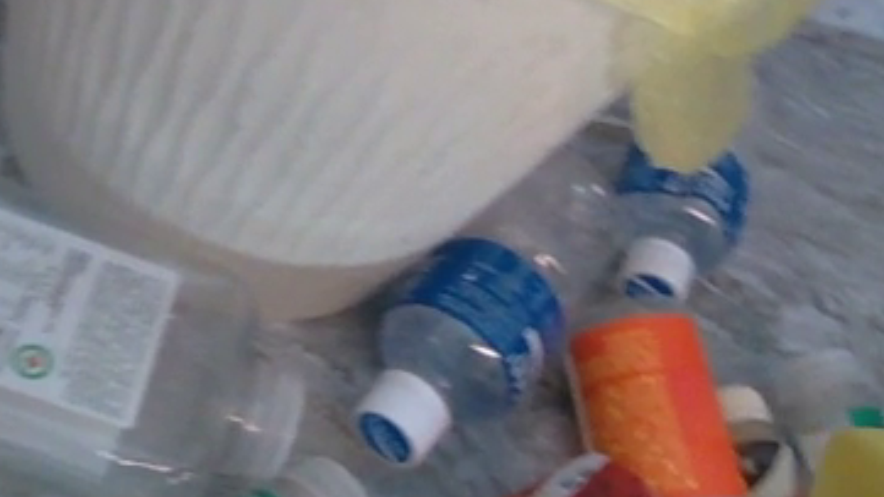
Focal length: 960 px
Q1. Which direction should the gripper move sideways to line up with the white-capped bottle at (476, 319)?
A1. Right.

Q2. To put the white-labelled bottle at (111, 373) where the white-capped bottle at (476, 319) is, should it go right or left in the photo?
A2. Right.

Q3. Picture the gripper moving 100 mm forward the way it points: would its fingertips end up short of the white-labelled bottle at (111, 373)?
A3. Yes.

